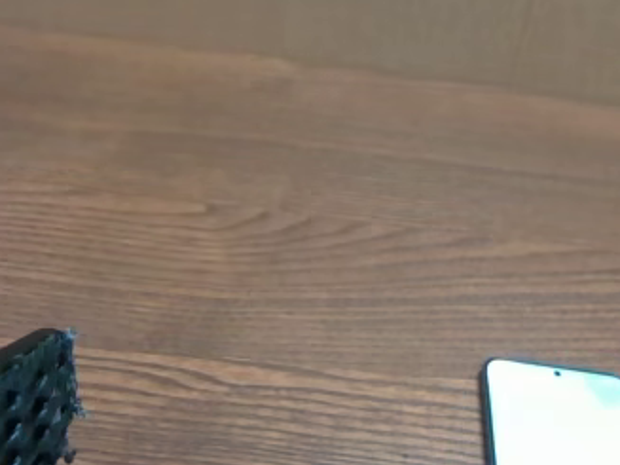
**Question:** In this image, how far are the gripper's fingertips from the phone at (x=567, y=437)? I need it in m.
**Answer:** 0.226

